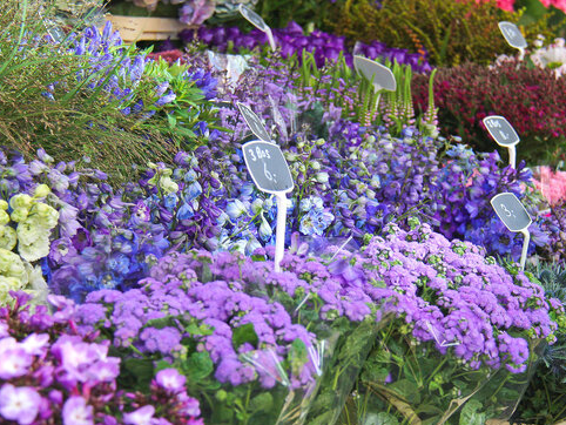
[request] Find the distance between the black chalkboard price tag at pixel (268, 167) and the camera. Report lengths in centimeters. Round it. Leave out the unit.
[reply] 155
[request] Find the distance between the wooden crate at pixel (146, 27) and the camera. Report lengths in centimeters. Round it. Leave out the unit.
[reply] 254
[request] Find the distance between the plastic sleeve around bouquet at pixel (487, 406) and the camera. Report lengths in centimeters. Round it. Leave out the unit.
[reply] 162
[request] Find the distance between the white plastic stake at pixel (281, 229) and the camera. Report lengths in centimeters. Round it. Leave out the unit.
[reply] 154
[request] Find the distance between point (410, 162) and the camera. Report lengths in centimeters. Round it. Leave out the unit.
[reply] 195
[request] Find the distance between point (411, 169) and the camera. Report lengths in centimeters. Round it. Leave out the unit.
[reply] 193
